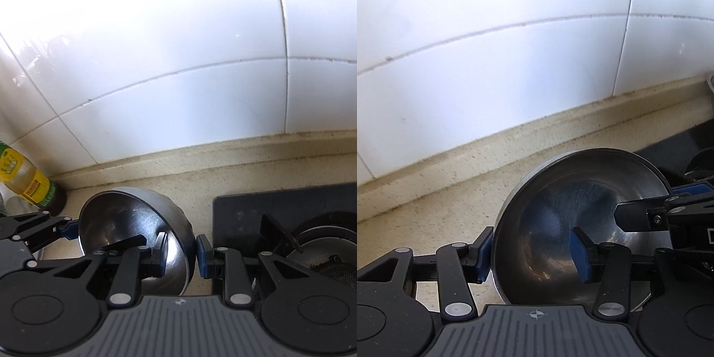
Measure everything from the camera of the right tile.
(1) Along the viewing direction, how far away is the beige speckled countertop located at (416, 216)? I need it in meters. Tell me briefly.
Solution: About 0.281 m from the camera.
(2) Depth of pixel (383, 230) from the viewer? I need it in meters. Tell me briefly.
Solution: Around 0.268 m.
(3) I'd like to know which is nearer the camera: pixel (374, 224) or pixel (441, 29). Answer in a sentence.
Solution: The closer one is pixel (441, 29).
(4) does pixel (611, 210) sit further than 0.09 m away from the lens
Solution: Yes.
